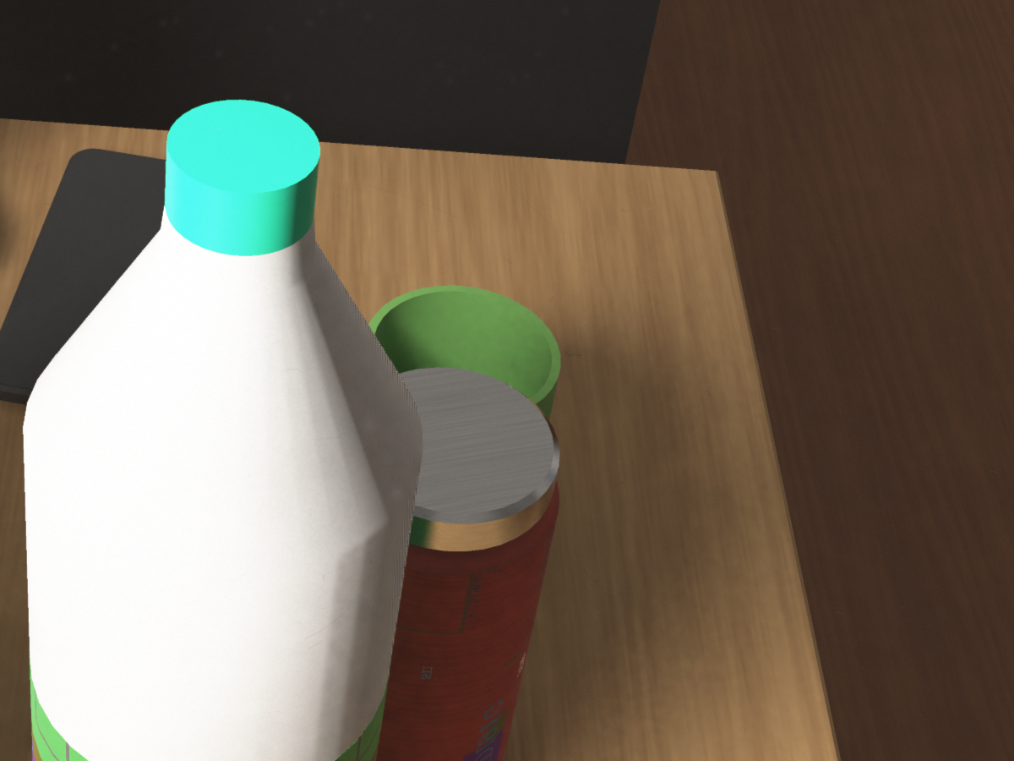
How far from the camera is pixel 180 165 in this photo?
1.344 feet

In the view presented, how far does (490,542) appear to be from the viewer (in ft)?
1.90

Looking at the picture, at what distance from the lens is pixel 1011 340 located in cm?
196.2

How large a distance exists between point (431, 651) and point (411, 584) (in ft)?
0.09

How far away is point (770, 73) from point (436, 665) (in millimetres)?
1701

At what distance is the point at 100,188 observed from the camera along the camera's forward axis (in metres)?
0.88

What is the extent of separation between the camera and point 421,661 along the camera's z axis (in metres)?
0.60

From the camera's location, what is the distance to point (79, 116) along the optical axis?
1198mm

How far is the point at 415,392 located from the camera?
0.60 metres

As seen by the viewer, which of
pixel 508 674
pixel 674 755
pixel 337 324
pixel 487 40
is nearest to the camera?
pixel 337 324

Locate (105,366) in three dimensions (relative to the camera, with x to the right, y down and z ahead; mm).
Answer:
(-83, -3, 438)

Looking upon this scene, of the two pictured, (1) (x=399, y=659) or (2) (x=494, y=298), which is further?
(2) (x=494, y=298)

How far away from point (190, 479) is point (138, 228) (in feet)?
1.46

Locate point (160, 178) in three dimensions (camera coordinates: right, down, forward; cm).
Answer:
(-14.5, -8.4, 88.6)

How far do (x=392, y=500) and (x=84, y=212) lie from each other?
1.451 ft

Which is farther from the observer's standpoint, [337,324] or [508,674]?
[508,674]

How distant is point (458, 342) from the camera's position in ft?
2.41
